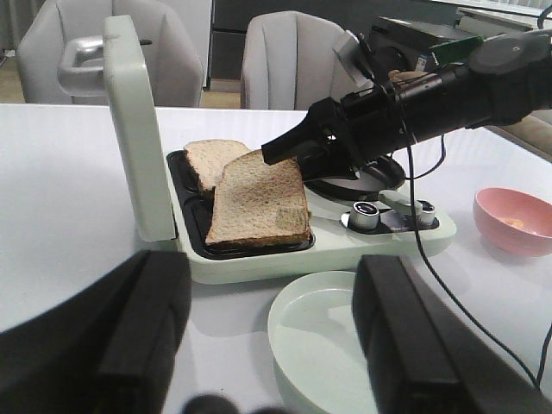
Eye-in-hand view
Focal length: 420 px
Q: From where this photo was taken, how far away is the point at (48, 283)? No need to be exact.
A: I'd say 17 inches.
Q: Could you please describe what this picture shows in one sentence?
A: A black robotic gripper is holding a slice of bread over an open, pale green sandwich maker on a white table, with a pale green plate in front, a pink bowl to the right and chairs behind.
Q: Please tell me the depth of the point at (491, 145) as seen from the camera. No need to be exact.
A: The camera is 40 inches from the point at (491, 145).
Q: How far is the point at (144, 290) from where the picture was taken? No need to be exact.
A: 4 inches.
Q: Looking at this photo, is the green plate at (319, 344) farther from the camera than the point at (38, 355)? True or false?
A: true
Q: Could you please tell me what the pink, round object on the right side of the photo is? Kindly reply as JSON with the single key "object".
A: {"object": "bowl"}
